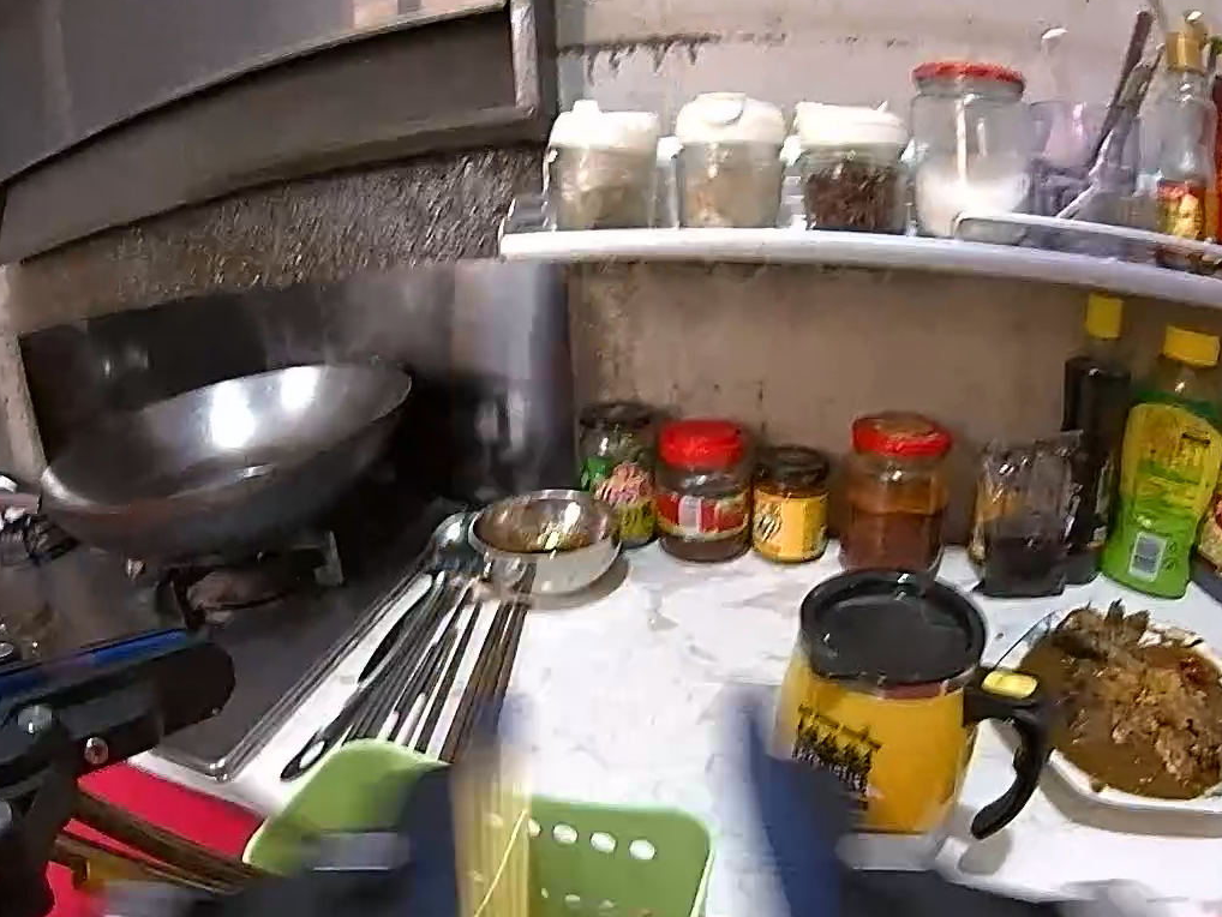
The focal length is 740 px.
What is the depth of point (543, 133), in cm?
56.2
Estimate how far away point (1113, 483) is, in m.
0.546
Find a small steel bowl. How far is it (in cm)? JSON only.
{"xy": [550, 534], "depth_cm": 62.5}
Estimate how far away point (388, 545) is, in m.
0.680
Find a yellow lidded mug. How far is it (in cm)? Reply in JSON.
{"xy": [872, 729], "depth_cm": 29.1}
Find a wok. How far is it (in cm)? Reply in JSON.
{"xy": [225, 453], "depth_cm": 68.6}
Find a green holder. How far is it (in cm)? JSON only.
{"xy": [609, 907], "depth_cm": 25.4}
